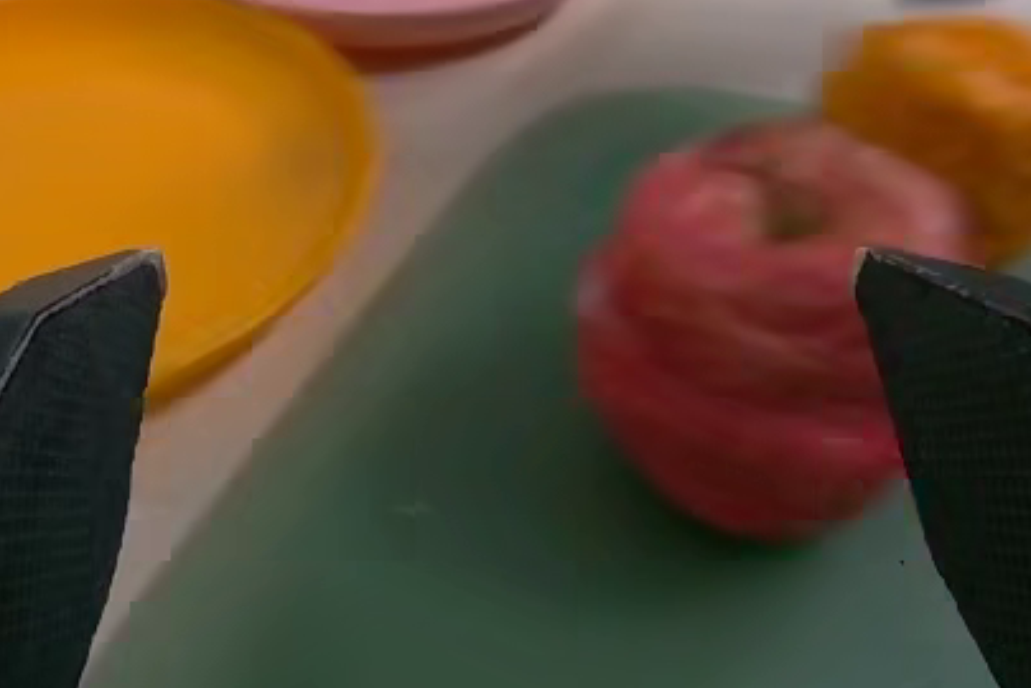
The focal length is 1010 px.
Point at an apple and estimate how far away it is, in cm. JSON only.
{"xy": [729, 373], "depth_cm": 17.0}
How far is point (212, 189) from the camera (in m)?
0.293
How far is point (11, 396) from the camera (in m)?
0.068
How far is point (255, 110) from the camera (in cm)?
32.2
